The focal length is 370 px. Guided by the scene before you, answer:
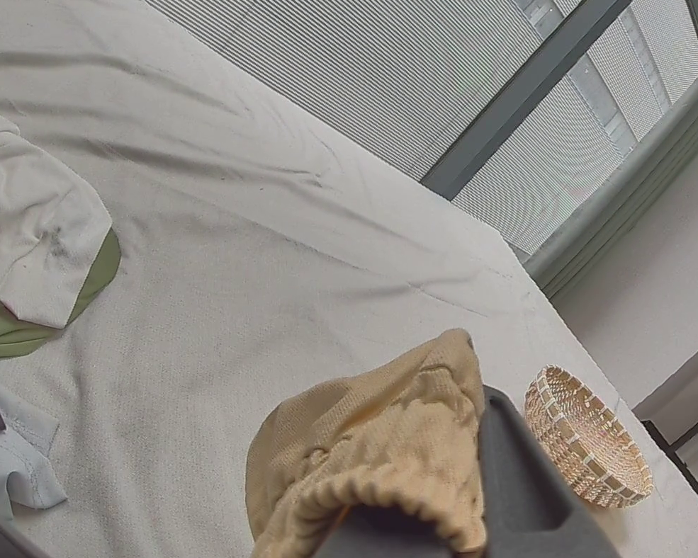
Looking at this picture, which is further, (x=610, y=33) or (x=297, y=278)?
(x=610, y=33)

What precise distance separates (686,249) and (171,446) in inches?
85.27

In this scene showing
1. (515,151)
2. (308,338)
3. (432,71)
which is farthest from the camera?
(515,151)

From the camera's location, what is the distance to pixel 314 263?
54.5cm

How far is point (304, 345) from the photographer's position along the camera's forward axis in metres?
0.428

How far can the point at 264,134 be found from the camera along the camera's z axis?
2.443ft

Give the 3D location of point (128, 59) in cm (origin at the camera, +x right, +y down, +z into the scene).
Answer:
(-41.9, -35.6, 56.0)

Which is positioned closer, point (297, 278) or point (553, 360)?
point (297, 278)

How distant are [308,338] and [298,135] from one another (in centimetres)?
60.0

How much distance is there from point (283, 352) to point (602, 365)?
1915 millimetres

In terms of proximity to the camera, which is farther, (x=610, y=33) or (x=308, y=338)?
(x=610, y=33)

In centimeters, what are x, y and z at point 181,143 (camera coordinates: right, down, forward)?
(-25.9, -18.8, 52.4)

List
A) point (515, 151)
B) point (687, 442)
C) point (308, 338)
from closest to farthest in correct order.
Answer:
point (308, 338)
point (515, 151)
point (687, 442)

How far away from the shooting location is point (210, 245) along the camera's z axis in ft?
1.446

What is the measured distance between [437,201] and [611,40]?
3.347 feet

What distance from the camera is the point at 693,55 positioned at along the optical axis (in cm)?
107.5

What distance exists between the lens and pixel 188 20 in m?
0.917

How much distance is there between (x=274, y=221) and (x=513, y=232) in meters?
1.425

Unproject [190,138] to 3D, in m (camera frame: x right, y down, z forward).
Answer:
(-0.257, -0.206, 0.548)

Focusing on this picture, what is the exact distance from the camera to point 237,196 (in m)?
0.535

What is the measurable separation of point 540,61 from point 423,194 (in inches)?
28.74

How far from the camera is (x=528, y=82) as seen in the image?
1.159m

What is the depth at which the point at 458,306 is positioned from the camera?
74.2 cm
